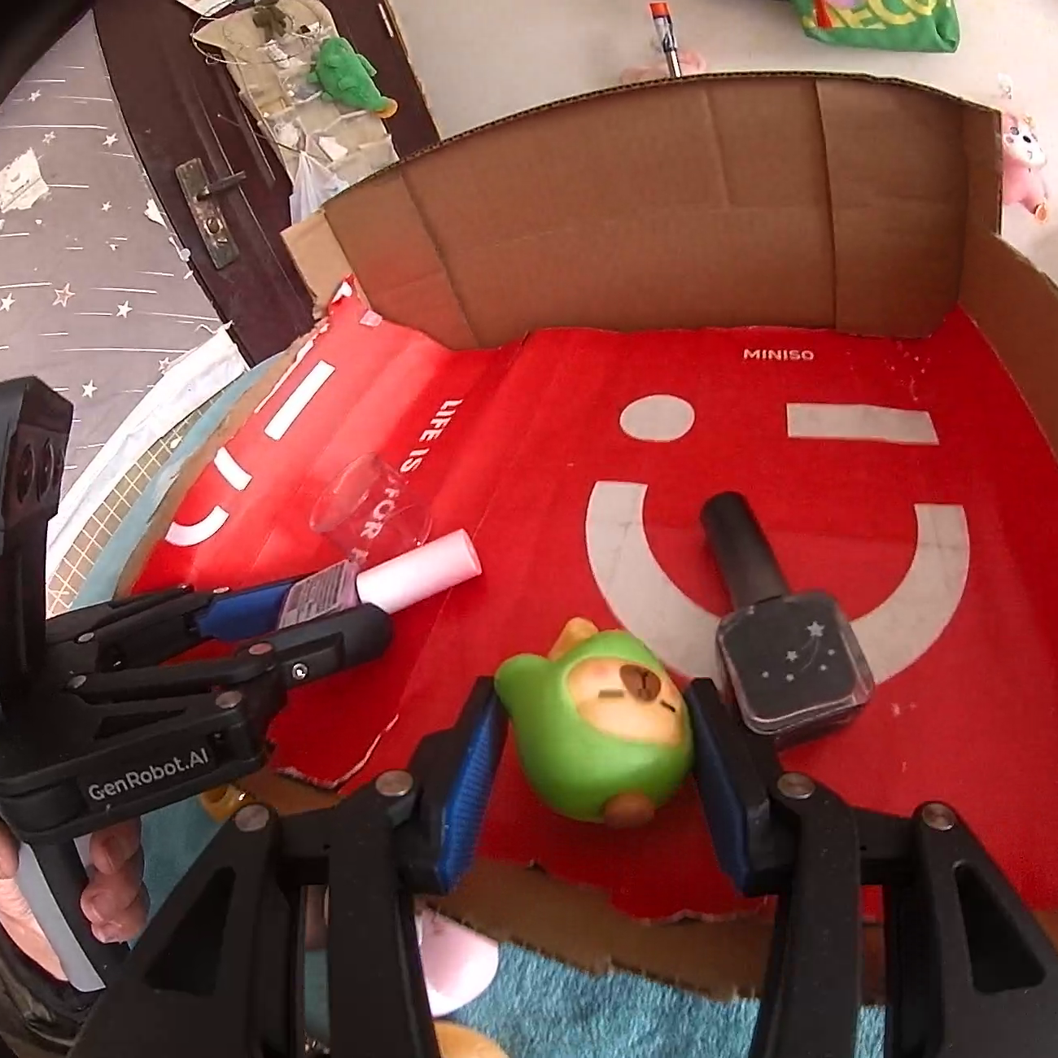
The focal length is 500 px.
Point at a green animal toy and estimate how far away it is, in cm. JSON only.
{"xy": [598, 714], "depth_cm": 9.3}
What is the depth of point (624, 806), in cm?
8.9
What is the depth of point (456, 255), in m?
0.236
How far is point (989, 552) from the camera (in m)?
0.127
